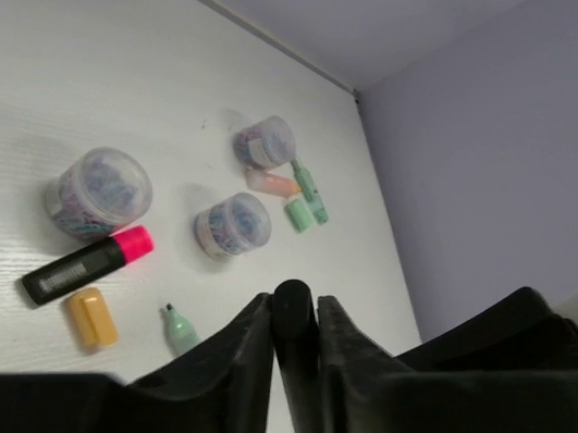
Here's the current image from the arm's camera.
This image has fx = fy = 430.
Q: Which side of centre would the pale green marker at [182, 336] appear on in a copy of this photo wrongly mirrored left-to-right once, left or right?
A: right
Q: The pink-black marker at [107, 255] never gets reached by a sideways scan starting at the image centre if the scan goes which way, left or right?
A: right
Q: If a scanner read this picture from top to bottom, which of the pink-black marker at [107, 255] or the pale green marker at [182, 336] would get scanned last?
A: the pale green marker
